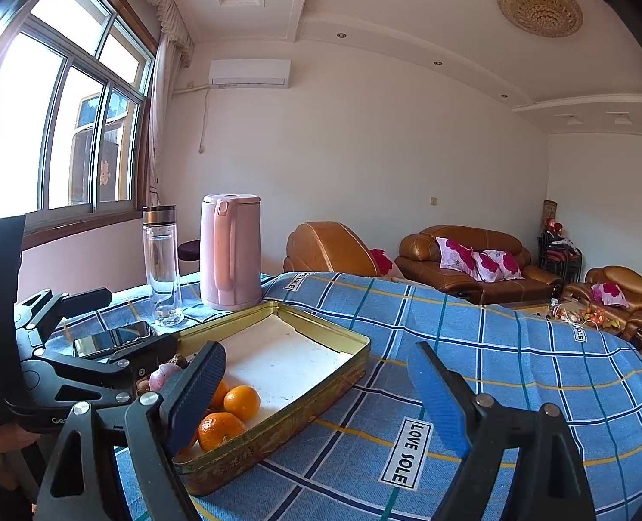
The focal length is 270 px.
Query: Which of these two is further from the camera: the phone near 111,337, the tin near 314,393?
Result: the phone
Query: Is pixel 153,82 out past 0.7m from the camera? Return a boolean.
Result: true
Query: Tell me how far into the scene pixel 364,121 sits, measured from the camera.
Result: 2.49m
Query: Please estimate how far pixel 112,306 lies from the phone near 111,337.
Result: 0.10m
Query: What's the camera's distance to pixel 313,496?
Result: 0.15m
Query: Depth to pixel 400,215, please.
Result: 2.79m
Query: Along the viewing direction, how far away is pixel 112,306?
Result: 0.40m
